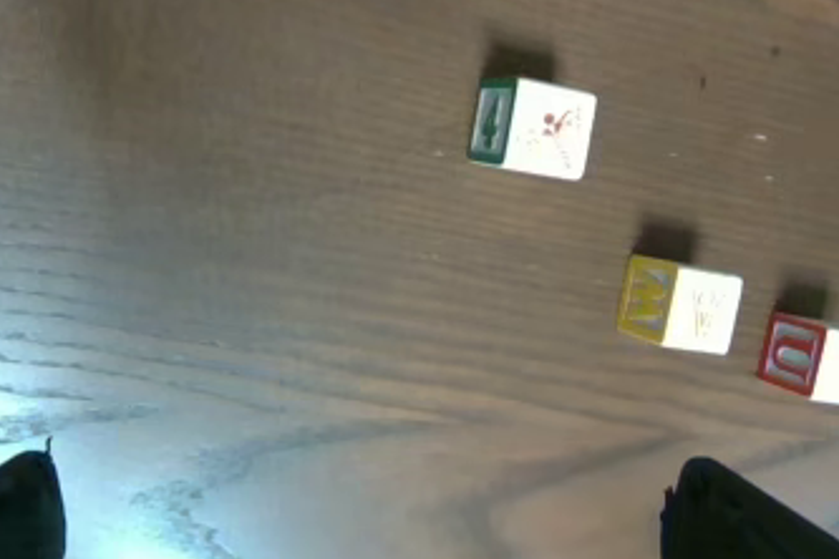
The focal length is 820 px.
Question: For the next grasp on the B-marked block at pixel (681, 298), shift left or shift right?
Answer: Right

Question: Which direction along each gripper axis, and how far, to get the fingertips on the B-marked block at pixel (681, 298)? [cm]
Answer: Right 11.5 cm, down 8.7 cm, forward 18.2 cm

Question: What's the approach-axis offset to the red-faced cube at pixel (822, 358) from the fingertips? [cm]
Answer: 19.2 cm

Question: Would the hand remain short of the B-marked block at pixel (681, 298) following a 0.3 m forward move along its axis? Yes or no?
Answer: No

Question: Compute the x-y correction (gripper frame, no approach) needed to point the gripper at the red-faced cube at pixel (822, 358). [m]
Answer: Right 0.180 m, down 0.121 m

